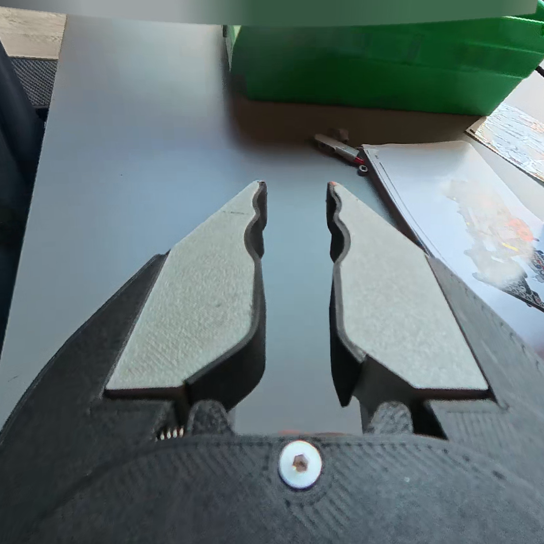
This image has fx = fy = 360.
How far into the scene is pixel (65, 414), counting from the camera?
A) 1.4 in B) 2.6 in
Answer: B)
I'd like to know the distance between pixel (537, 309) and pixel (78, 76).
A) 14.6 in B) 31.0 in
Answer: A)
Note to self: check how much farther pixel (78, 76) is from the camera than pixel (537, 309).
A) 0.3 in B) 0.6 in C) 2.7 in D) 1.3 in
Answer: C)
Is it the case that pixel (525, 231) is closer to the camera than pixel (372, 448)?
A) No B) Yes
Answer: A)
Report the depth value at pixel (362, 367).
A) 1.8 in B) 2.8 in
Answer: B)
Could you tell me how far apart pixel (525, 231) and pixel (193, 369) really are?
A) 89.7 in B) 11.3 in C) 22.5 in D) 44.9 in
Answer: B)
